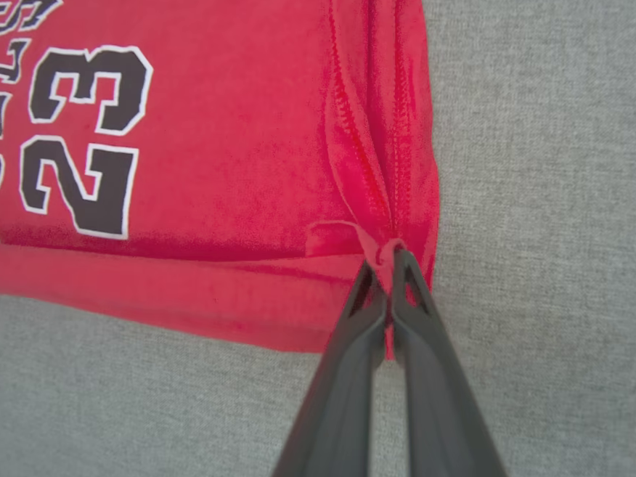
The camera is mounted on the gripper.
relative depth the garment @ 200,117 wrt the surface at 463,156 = 3.8 cm
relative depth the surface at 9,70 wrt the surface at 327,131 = 6.7 cm
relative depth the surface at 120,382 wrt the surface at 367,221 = 4.8 cm
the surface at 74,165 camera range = 19.2 cm
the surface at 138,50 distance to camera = 18.3 cm
